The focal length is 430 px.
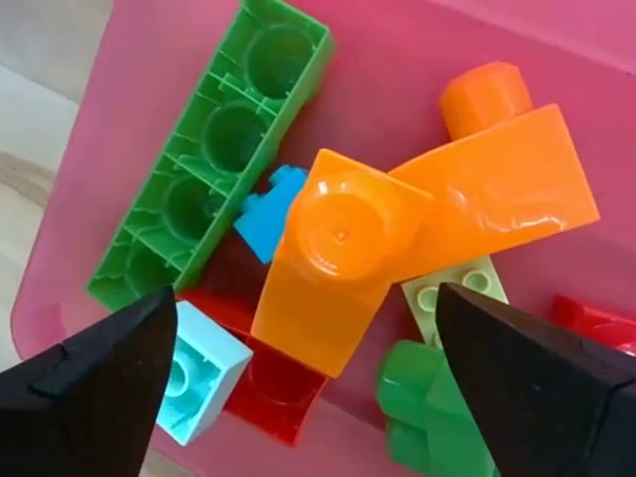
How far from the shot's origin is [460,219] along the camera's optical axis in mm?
141

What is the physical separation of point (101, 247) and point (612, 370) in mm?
198

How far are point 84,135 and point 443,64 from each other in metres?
0.162

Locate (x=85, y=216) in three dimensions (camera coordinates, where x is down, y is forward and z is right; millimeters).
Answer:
(-11, 198, -113)

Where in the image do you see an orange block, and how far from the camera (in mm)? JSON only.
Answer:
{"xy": [343, 265], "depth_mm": 93}

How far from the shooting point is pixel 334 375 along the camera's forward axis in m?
0.131

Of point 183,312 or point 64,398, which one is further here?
point 183,312

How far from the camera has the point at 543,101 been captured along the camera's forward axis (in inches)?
6.56

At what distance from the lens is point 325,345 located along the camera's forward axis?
0.417 ft

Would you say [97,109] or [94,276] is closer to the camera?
[94,276]

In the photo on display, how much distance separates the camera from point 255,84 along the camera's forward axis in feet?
0.495

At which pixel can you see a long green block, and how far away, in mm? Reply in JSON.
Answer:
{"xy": [212, 146], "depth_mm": 158}

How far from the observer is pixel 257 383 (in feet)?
0.555

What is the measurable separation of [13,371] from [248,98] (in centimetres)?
10.8

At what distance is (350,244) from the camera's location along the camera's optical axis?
9.2 centimetres

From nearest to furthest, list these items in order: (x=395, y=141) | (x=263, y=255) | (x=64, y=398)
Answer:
(x=64, y=398), (x=263, y=255), (x=395, y=141)

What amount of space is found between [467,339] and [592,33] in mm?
133

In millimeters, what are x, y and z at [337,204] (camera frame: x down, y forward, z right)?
(-7, 91, 4)

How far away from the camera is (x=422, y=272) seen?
0.478 ft
